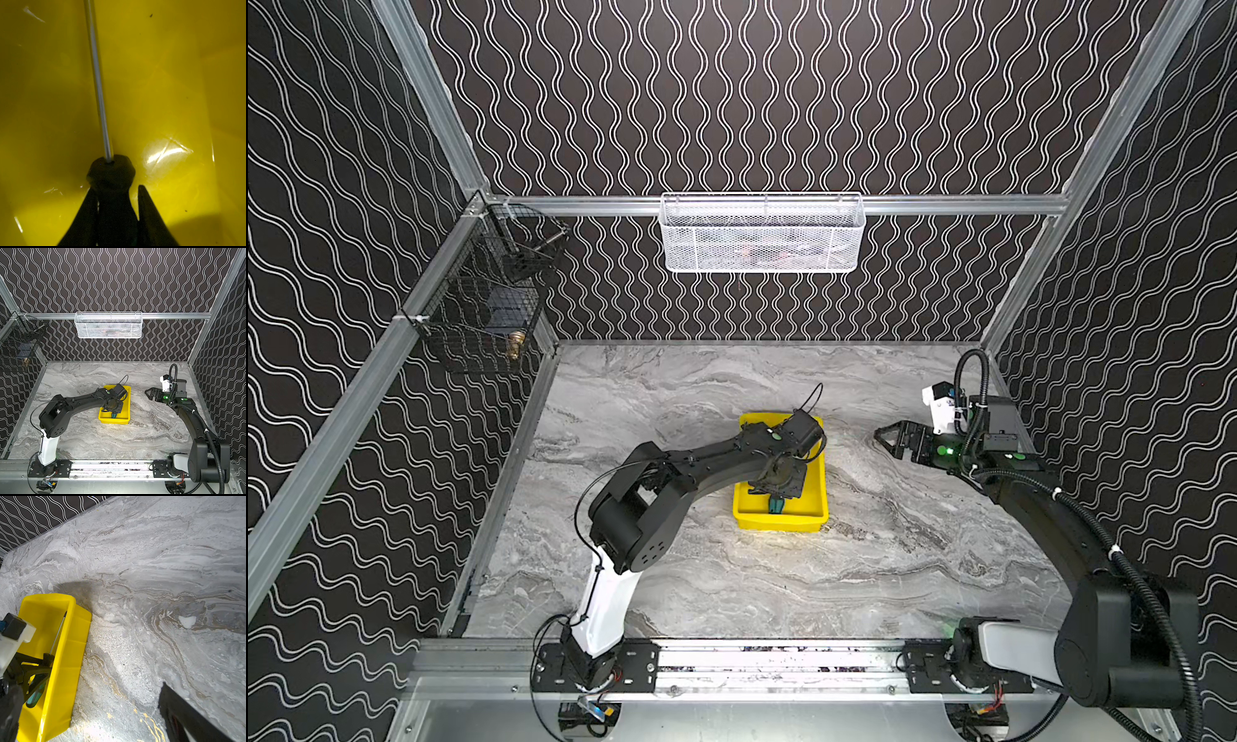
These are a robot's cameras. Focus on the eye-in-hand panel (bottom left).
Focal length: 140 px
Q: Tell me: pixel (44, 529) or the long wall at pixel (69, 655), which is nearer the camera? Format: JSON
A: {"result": "long wall at pixel (69, 655)"}
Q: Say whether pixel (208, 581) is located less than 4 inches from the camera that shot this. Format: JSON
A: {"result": false}
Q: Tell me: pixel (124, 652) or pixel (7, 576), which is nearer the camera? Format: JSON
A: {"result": "pixel (124, 652)"}
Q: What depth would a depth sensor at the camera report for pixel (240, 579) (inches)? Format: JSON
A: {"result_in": 8.6}
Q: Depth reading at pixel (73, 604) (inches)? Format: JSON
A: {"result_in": 8.8}
